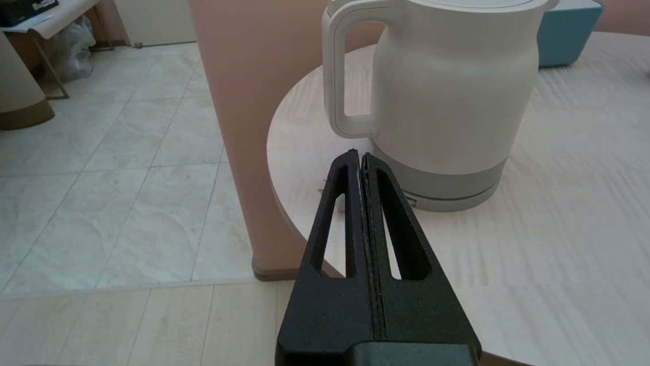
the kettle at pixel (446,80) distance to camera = 28 centimeters
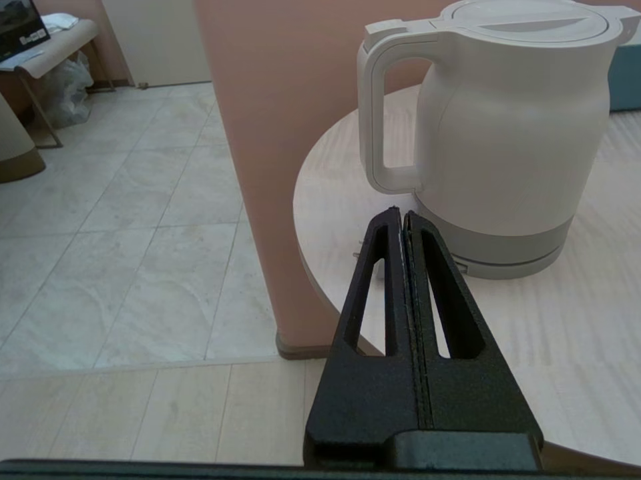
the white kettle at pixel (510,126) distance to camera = 27 centimeters
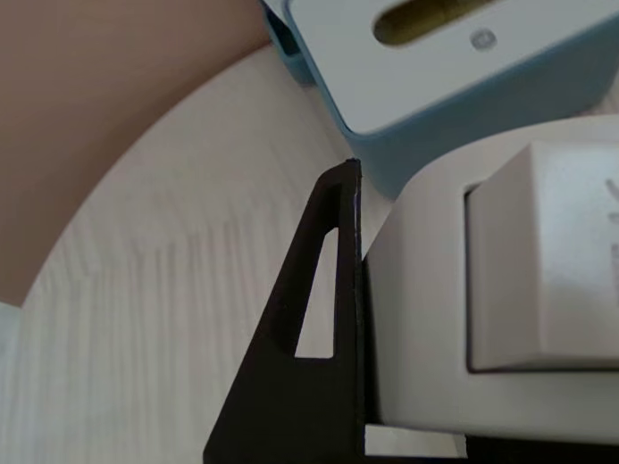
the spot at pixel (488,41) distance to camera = 29 centimeters
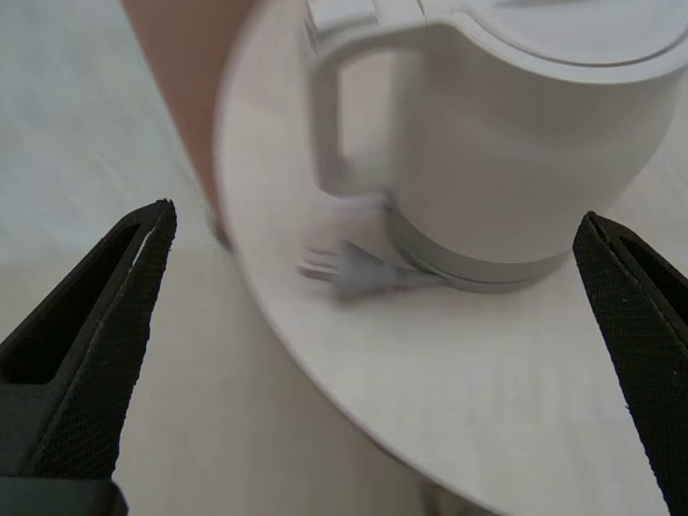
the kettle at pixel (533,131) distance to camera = 24 centimeters
